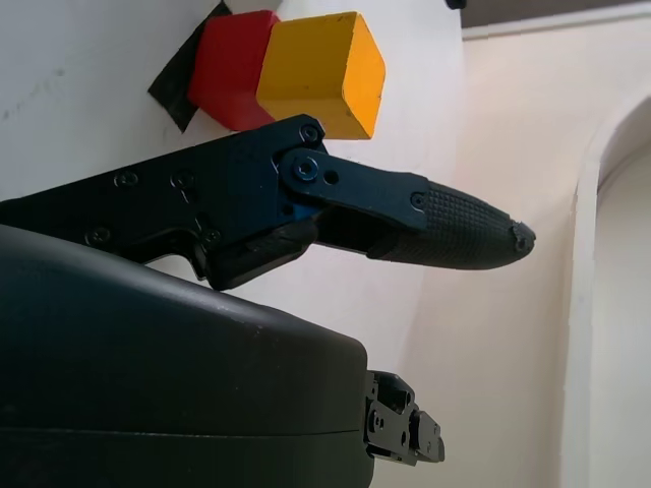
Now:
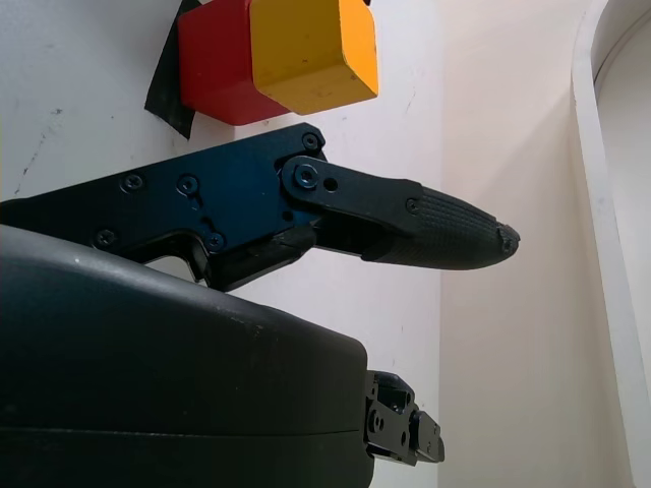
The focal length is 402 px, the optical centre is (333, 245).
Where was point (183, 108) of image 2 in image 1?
[187, 102]
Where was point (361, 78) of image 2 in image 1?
[356, 117]
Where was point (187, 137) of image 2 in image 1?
[183, 130]
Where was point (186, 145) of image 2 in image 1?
[180, 137]
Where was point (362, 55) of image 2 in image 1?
[364, 98]
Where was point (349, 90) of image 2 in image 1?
[344, 126]
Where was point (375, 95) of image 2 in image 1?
[369, 137]
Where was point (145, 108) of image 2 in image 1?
[149, 91]
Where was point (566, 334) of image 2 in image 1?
[518, 425]
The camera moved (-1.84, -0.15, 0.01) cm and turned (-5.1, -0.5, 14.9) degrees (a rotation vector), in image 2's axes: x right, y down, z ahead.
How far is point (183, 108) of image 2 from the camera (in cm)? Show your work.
Match in image 1: (187, 102)
Lens distortion: small
Corrected for the turn = (187, 102) rotated by (5.1, 0.5, -14.9) degrees = (149, 105)
Shift in x = 149 - 183 = -34 px
Pixels from centre = 149 - 333 = -184 px
Depth = (focal length * move right - pixels from centre * move ahead) / shift = (402 * (-1.84) - (-184) * 0.01) / (-34) = (-739.68 - (-1.84)) / (-34) = -737.84 / (-34) = 21.7 cm
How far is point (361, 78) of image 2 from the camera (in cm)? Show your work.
Match in image 1: (356, 117)
Lens distortion: small
Corrected for the turn = (356, 117) rotated by (5.1, 0.5, -14.9) degrees = (321, 75)
Shift in x = 321 - 361 = -40 px
Pixels from centre = 321 - 333 = -12 px
Depth = (focal length * move right - pixels from centre * move ahead) / shift = (402 * (-1.84) - (-12) * 0.01) / (-40) = (-739.68 - (-0.12)) / (-40) = -739.56 / (-40) = 18.5 cm
